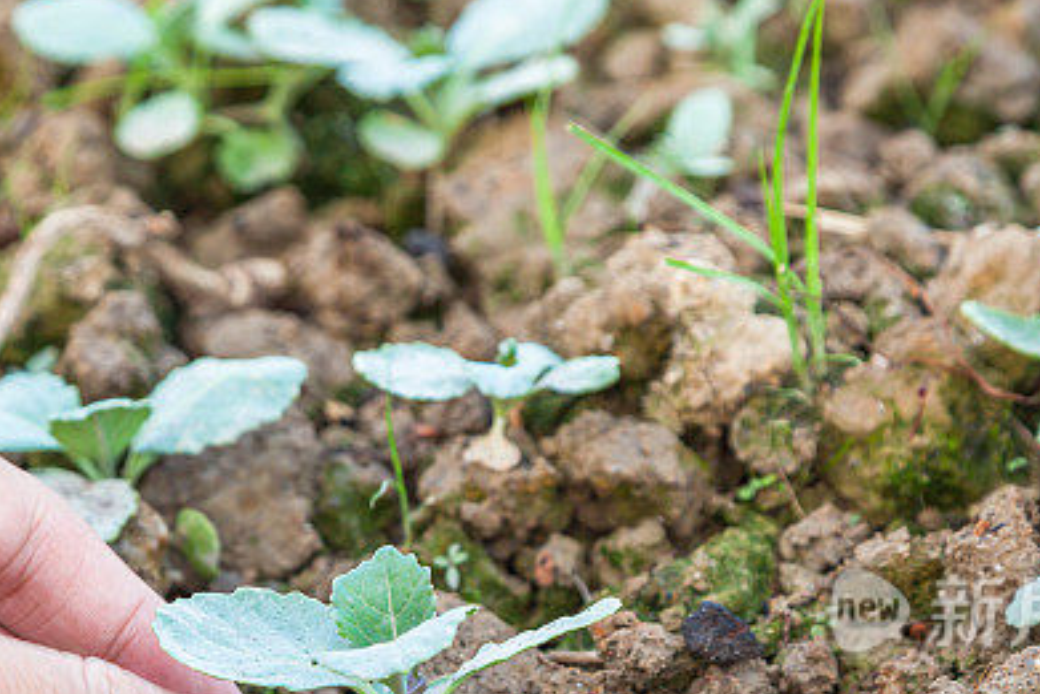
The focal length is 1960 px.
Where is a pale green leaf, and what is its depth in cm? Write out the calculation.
Location: (219, 402)
Edge pixels: (136, 434), (304, 368)
Span in pixels = sqrt((304 - 136)**2 + (434 - 368)**2) = 180 px
Physical span ~ 3.7 cm
Distance = focal length * physical span / span in pixels = 1960 * 3.7 / 180 = 40.3 cm
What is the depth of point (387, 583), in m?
0.33
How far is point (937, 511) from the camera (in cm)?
40.0
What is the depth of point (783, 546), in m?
0.40
